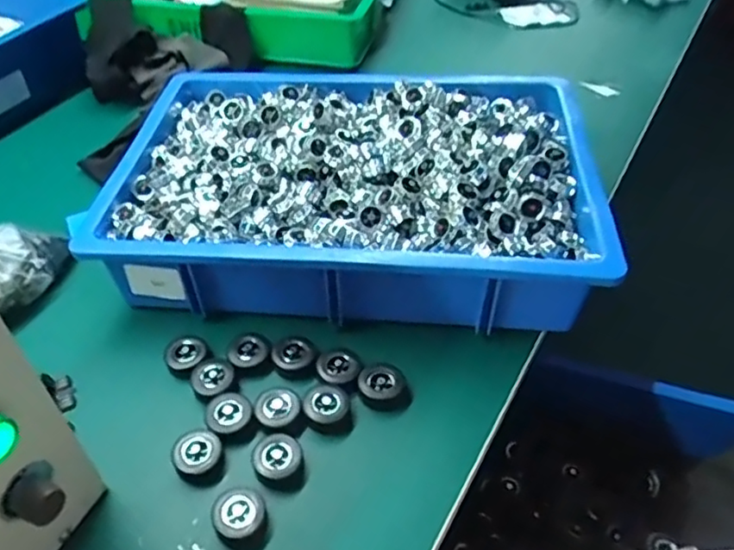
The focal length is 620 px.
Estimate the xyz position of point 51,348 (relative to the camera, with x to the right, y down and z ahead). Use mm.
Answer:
(-335, 78, 634)

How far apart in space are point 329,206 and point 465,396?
0.20 metres

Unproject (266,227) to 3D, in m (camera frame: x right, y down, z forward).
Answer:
(-0.089, -0.043, 0.544)

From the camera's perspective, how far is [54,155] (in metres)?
0.84

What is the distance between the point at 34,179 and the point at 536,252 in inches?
27.63

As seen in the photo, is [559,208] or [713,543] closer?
[559,208]

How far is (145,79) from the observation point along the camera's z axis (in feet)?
2.62

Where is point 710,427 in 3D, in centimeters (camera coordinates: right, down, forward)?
(37.3, 16.6, 70.0)

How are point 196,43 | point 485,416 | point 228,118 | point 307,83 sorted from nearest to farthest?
point 485,416 < point 228,118 < point 307,83 < point 196,43

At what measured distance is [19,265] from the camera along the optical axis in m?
0.55

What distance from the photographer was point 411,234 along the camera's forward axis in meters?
0.54

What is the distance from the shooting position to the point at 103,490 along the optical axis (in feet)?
1.43

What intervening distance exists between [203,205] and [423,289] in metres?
0.20

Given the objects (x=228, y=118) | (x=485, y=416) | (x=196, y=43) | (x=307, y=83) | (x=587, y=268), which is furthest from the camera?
(x=196, y=43)

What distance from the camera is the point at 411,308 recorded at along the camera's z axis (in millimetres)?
534

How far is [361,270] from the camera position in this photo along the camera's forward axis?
1.586ft

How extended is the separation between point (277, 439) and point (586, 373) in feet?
1.38

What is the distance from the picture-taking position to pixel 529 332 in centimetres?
54.1

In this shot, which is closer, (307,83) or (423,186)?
(423,186)

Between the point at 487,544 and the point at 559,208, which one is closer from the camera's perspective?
the point at 559,208

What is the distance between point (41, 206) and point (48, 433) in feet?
1.82

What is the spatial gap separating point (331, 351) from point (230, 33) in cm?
55.4

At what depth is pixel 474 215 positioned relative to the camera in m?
0.51
